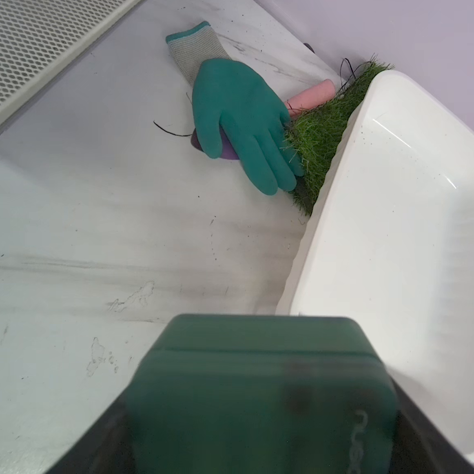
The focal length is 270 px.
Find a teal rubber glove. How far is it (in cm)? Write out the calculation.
Position in the image: (237, 104)
Endpoints: (226, 59), (259, 189)
Span in the image = √((259 - 226)² + (189 - 59)²) = 134 px
Actual span ≈ 16.0 cm
Depth = focal length × actual span / span in the image = 270 × 16.0 / 134 = 32.2 cm
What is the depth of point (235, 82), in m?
0.333
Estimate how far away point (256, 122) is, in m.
0.329
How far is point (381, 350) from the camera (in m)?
0.326
